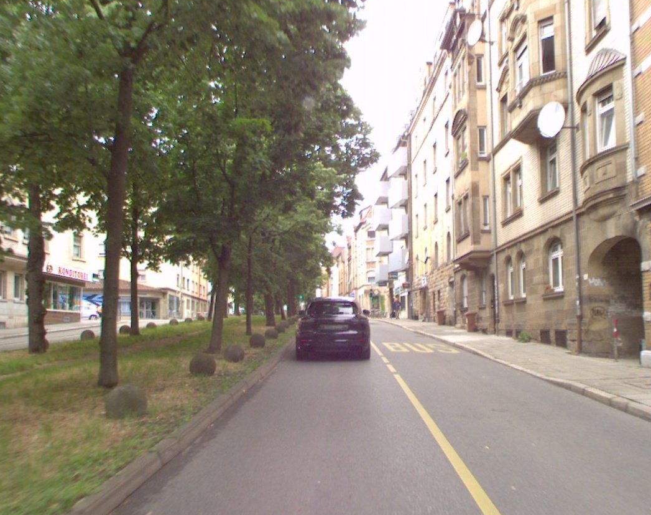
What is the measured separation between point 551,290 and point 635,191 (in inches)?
228

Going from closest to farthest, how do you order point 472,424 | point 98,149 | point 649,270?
point 472,424 → point 98,149 → point 649,270

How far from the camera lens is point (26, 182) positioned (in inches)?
412

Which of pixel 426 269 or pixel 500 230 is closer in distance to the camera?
pixel 500 230

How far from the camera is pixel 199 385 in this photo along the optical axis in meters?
9.82

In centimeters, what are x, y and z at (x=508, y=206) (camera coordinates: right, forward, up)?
(735, 2377, 199)

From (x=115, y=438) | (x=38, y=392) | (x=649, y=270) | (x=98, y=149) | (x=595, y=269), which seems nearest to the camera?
(x=115, y=438)

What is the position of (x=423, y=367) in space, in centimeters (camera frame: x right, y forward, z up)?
(231, 1370, -252)

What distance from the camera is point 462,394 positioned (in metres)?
9.74

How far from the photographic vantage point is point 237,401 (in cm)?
938

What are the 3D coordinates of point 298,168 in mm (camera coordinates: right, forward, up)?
(-735, 17864, 2541)

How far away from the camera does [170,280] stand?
7169 cm

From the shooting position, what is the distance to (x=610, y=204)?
47.1 ft

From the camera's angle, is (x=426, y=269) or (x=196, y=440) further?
(x=426, y=269)

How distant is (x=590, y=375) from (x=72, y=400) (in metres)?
9.28

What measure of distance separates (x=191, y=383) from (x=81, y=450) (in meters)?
4.56

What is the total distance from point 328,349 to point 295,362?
0.90 metres

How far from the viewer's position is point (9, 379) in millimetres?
10677

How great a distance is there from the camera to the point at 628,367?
40.6 ft

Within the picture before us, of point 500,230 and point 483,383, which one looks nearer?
point 483,383

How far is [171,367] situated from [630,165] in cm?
1100

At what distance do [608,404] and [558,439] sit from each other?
3.04 metres

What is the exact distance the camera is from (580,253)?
1642 cm
